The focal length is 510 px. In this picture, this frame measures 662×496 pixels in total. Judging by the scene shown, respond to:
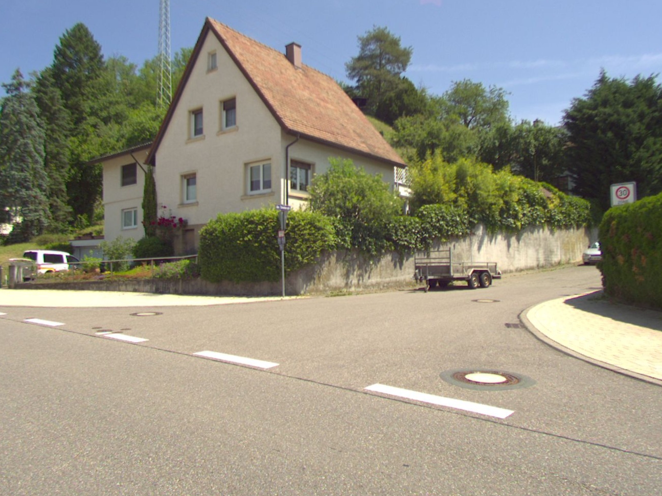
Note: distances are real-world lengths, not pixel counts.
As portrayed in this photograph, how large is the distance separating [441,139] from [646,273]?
32.9m

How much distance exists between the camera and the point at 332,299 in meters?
15.8

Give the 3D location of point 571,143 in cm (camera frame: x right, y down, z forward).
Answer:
(1782, -754, 3859)

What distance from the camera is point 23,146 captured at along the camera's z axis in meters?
36.4

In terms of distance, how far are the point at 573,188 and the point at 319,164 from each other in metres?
29.5

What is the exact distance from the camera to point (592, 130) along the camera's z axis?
3363cm

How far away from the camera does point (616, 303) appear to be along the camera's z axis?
11926 millimetres

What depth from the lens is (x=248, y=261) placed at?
1630 cm

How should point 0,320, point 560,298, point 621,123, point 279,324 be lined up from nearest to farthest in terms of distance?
1. point 279,324
2. point 0,320
3. point 560,298
4. point 621,123

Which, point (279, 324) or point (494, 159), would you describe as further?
point (494, 159)

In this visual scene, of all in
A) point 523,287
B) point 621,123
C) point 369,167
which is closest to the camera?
point 523,287

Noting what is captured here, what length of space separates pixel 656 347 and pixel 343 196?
12.3m

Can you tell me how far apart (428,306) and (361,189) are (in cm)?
639

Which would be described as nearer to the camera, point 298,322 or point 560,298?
point 298,322

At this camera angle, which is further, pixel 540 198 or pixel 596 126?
pixel 596 126

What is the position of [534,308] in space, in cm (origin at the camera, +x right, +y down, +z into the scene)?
(480, 139, 1231)

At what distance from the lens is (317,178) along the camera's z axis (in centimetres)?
1937

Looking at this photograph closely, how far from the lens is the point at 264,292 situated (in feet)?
55.0

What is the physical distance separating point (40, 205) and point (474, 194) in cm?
3326

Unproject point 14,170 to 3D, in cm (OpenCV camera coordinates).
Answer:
(-2293, -542, 3599)

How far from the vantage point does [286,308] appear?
13.4 metres

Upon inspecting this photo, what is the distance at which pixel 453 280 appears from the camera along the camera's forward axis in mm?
18856

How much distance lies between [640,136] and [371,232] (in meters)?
22.9
